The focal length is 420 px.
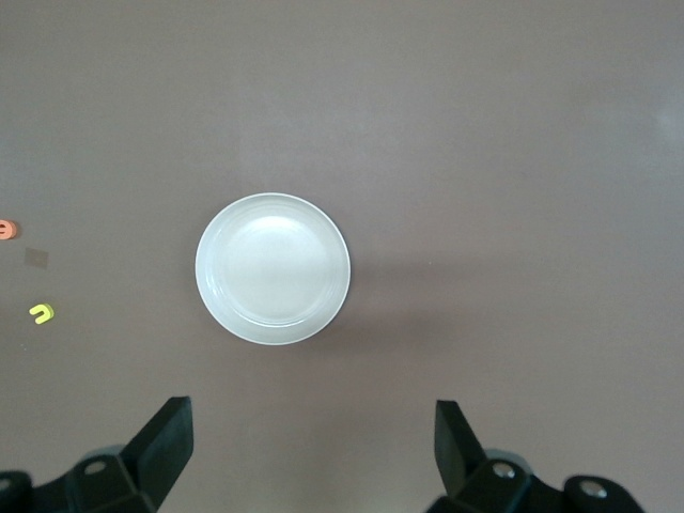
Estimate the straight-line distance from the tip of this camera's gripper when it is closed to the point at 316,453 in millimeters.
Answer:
482

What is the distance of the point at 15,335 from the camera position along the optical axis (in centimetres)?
56.4

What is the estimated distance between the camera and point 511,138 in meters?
0.532

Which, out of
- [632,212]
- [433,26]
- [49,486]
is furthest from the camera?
[632,212]

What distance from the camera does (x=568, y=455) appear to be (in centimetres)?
59.0

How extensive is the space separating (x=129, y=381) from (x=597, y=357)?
656 mm

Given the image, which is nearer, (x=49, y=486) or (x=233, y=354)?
(x=49, y=486)

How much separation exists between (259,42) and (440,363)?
484mm

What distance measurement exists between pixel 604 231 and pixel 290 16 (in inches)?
19.45

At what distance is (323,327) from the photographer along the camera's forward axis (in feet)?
1.772

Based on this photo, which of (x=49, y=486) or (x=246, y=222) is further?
(x=246, y=222)

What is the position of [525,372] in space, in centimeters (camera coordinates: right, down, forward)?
(25.3, 16.0, 57.6)

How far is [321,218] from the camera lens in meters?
0.529

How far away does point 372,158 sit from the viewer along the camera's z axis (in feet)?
1.752

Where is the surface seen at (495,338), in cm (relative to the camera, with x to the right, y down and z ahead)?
(20.8, 11.0, 56.9)

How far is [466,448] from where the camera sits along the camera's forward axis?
115 millimetres

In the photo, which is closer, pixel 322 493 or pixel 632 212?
pixel 632 212

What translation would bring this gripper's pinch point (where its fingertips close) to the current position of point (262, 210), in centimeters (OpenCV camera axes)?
(-9.6, -12.2, 37.3)

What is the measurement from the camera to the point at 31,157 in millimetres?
529

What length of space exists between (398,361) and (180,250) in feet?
1.088

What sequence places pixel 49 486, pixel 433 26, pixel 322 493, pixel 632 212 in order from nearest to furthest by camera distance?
pixel 49 486 → pixel 433 26 → pixel 632 212 → pixel 322 493

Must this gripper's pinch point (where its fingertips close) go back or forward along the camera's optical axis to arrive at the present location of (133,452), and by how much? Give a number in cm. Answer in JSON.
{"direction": "back", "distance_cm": 5.0}

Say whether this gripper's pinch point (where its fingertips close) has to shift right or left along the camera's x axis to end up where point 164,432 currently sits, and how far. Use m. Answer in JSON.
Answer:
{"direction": "left", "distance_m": 0.045}

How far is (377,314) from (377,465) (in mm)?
224

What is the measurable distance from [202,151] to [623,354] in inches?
25.09

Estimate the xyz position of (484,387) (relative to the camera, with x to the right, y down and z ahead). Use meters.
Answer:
(0.196, 0.181, 0.578)

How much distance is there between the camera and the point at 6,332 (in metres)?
0.563
